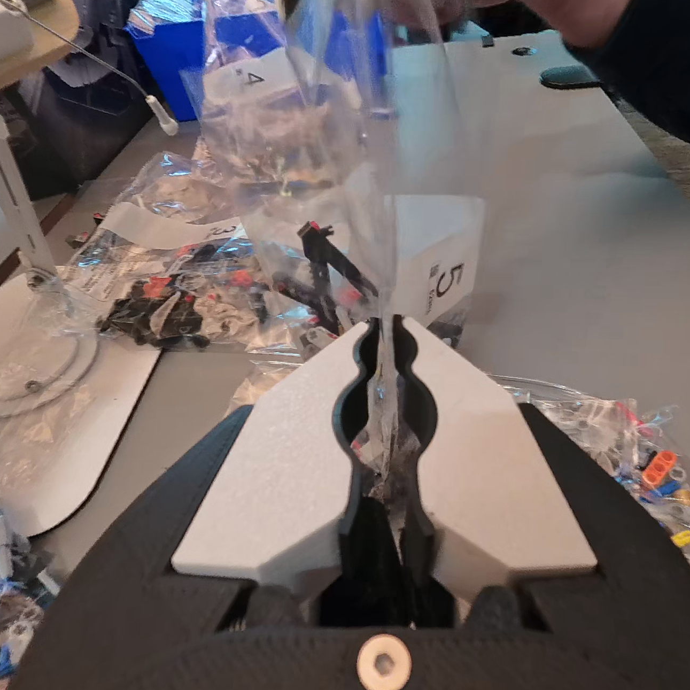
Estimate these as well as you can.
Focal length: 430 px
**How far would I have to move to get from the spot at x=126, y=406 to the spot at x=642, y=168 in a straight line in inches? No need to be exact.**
18 in.

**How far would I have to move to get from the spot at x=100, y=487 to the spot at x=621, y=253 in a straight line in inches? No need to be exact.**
15 in.

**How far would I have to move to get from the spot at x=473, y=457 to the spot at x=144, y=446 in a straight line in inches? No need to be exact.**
9 in.

